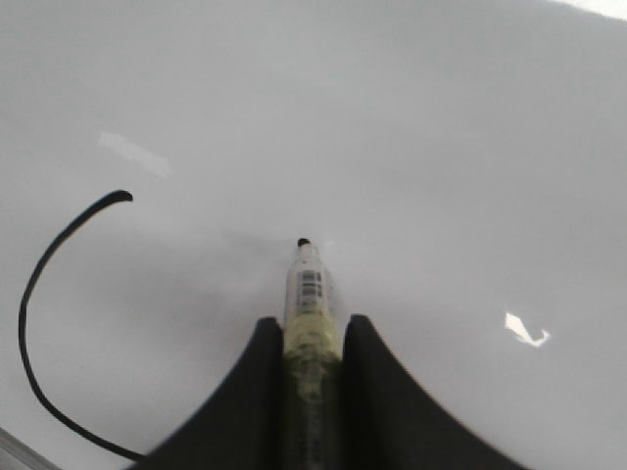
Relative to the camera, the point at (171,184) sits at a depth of 7.2 inches.
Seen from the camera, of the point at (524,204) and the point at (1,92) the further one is the point at (1,92).
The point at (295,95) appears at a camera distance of 6.6 inches.
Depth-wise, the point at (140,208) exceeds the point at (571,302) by 1.2 inches.
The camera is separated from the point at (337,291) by 6.8 inches.
